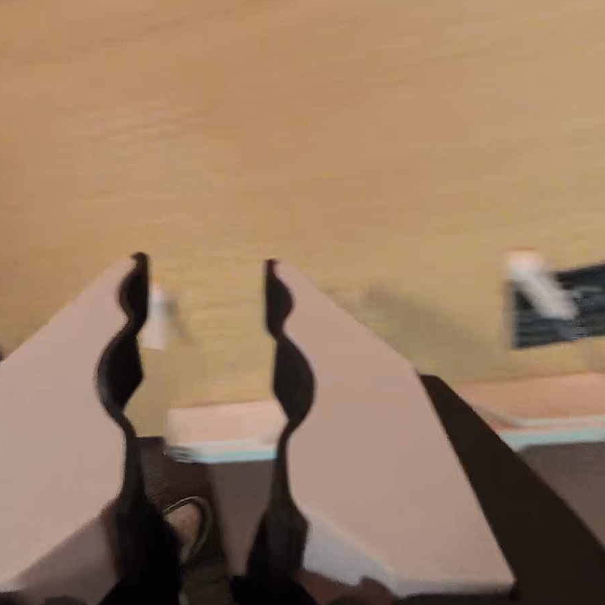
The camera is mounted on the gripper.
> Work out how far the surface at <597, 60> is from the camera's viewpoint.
170 mm.
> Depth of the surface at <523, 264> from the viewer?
208 mm.
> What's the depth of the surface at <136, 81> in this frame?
165 mm.
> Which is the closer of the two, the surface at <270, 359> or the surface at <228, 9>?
The surface at <228, 9>.
